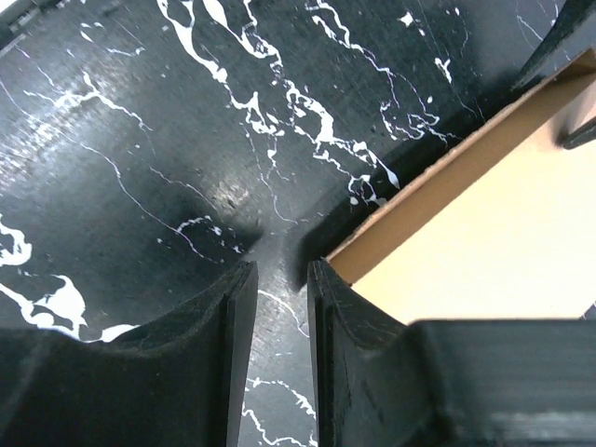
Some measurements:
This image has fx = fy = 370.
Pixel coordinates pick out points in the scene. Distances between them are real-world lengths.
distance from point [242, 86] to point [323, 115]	4.2 cm
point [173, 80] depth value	15.4 cm
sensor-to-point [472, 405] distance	2.9 cm
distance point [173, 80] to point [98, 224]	6.9 cm
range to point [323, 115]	18.2 cm
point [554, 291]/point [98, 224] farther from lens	point [554, 291]
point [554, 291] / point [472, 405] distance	23.7 cm
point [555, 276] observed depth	21.7 cm
